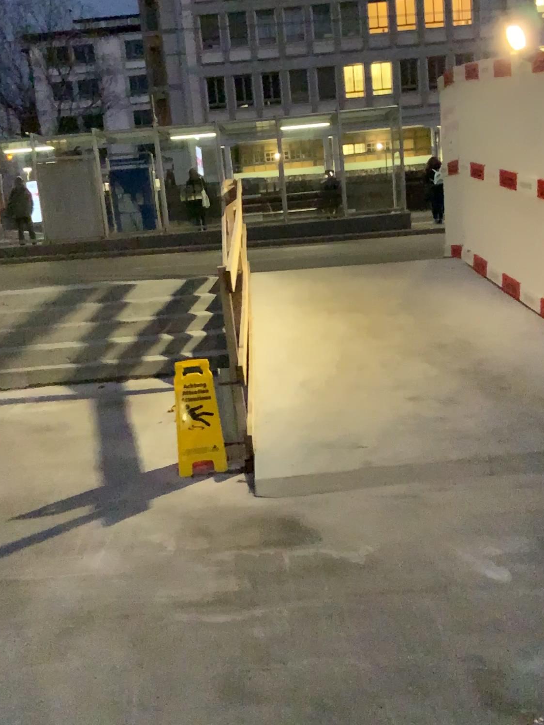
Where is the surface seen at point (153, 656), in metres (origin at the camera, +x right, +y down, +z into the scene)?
(-0.39, 0.98, 2.59)

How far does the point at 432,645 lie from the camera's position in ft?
8.23

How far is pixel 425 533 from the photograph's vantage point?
3307 mm

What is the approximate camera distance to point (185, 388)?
14.8ft

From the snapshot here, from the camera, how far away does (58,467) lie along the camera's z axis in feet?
15.2

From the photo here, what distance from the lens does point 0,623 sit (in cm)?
290

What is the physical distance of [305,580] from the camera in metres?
3.01

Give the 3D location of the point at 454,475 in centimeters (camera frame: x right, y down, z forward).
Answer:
(92, 57, 386)

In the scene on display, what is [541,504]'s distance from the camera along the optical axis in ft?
11.4

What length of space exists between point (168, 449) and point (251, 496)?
1.08 metres

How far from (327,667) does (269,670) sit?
0.18 m

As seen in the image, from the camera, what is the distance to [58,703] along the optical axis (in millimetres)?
2402

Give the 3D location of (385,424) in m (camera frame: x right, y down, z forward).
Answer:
(0.67, 0.37, 4.55)

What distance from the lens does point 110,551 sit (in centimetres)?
341
